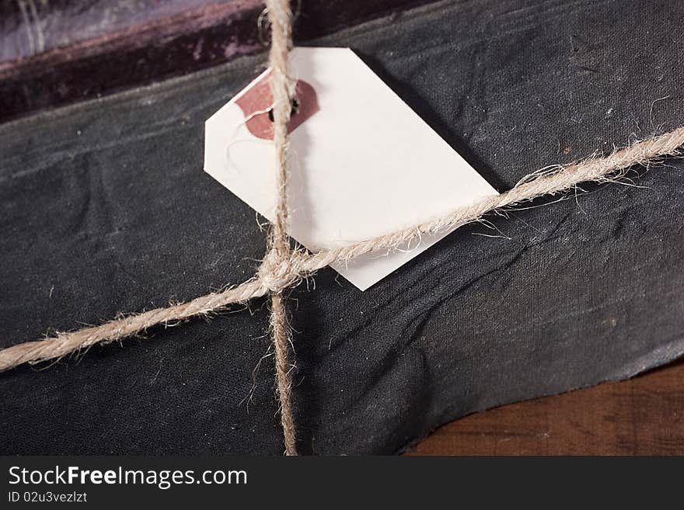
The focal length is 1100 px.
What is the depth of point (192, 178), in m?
0.24
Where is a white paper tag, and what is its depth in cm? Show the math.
Position in the image: (342, 161)
Endpoints: (218, 110), (493, 194)
Size in pixels = √((493 − 218)² + (194 − 110)²) = 288 px
Physical size ≈ 6.2 cm
Distance = focal length × physical size ÷ size in pixels = 1100 × 6.2 ÷ 288 = 23.7 cm
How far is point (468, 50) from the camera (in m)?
0.24
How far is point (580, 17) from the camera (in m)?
0.24
